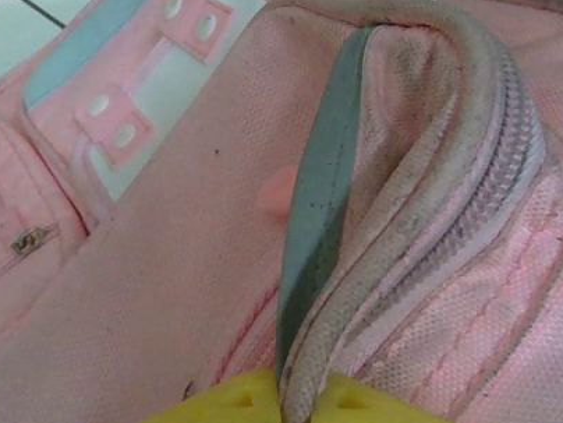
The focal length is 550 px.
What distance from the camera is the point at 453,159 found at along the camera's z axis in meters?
0.090

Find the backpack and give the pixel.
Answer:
[179,282]

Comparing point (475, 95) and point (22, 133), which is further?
point (22, 133)

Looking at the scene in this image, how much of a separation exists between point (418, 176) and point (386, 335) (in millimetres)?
27

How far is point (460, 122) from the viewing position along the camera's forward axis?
93 millimetres

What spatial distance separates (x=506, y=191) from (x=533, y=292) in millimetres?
18

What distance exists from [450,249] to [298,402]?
3.5cm

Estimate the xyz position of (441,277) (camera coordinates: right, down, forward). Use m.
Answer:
(0.027, 0.011, 0.092)

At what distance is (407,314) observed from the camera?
0.092 m

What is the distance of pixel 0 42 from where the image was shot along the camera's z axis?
0.428 meters

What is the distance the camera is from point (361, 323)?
8.8 centimetres

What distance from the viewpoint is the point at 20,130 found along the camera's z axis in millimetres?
301

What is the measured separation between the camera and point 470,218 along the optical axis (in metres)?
0.092

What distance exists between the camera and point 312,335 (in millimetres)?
84

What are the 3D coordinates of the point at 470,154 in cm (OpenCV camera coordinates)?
(3.1, -0.9, 9.1)

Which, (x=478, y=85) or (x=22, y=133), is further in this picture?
(x=22, y=133)
